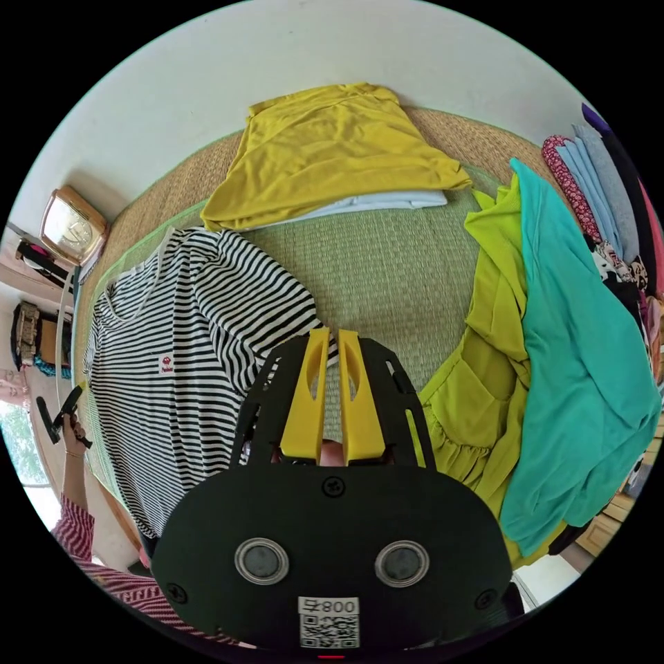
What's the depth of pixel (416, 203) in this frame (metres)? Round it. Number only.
0.19
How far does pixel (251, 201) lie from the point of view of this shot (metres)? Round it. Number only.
0.18
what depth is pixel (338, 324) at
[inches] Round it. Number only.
8
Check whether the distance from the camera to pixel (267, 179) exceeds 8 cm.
yes
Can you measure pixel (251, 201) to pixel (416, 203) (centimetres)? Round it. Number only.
19
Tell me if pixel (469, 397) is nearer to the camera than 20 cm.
yes
